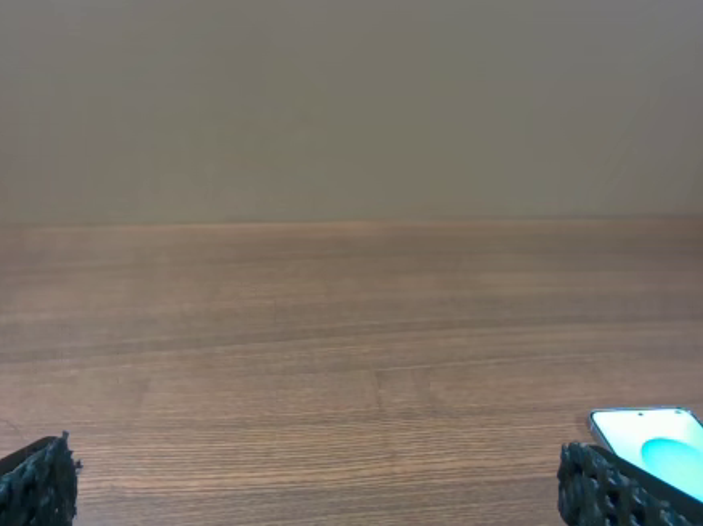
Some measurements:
Prompt: How far ahead of the fingertips is the phone, measured along the gripper's pointing direction?
Response: 17.7 centimeters.

Prompt: What lateral offset separates the phone from the gripper's fingertips?
Response: 20.6 centimeters to the right.

